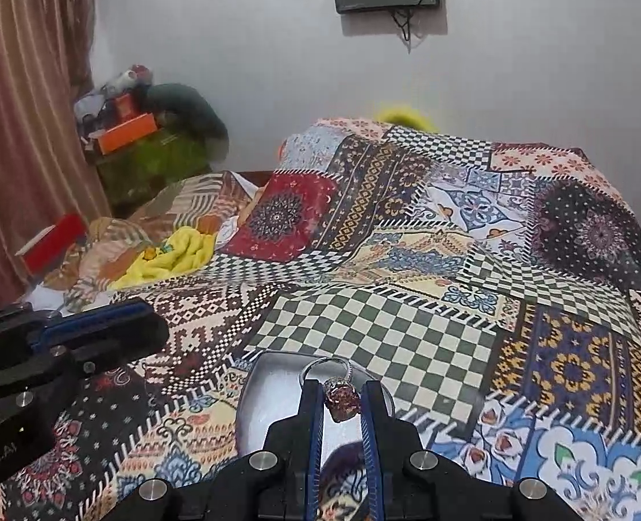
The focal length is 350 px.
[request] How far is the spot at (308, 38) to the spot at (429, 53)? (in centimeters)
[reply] 51 cm
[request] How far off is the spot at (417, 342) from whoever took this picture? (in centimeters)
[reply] 28 cm
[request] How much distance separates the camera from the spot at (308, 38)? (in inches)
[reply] 52 in
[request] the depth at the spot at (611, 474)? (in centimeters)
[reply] 15 cm
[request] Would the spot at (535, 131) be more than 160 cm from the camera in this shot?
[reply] no
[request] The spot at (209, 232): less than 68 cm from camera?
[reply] no
